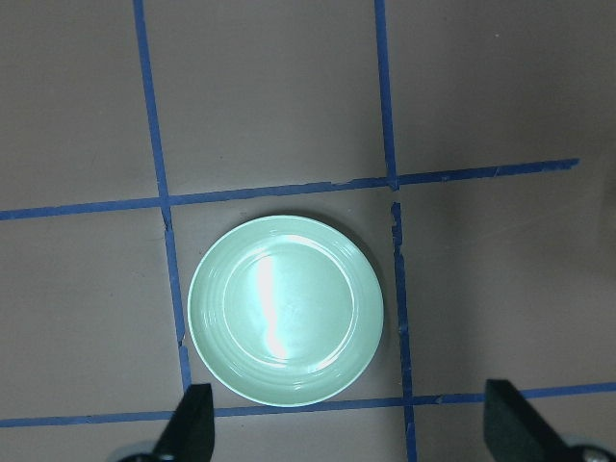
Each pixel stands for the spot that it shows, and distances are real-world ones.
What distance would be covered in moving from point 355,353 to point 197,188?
24.1cm

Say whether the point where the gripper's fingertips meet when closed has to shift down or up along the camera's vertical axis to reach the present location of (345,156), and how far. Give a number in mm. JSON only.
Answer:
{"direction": "up", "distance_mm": 135}

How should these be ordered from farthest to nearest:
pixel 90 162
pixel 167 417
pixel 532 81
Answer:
pixel 167 417 > pixel 90 162 > pixel 532 81

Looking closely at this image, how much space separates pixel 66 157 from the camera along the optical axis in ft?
1.55

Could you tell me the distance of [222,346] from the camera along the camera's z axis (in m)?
0.48

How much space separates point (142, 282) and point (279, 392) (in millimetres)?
190

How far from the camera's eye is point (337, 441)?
19.53 inches

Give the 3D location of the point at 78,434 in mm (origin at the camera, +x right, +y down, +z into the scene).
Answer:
(-270, 236, 511)

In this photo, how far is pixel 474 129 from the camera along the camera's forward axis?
1.476ft

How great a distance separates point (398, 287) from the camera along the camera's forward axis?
0.47 metres

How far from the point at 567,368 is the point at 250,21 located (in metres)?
0.49

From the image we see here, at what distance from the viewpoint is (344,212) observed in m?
0.47

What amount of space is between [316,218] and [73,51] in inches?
11.99

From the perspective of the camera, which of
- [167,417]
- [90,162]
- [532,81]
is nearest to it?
[532,81]

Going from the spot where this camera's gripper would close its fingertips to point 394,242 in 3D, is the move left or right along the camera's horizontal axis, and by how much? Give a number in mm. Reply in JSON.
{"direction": "right", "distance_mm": 74}

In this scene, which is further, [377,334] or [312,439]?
[312,439]

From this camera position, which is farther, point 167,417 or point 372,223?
point 167,417

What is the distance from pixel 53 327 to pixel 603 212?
60.2 cm

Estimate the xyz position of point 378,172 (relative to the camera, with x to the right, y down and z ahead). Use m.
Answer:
(0.069, -0.059, 0.459)

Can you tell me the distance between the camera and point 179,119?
1.518 ft

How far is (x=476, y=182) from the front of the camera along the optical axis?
456 mm

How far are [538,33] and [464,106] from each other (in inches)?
3.90

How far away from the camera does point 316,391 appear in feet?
1.55

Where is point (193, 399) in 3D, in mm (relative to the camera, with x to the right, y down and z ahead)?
(-36, 52, 137)

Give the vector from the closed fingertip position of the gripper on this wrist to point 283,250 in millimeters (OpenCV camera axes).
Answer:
(-42, -37, 308)

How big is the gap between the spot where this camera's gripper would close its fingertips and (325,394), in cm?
32.9

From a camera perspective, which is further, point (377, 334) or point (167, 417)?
point (167, 417)
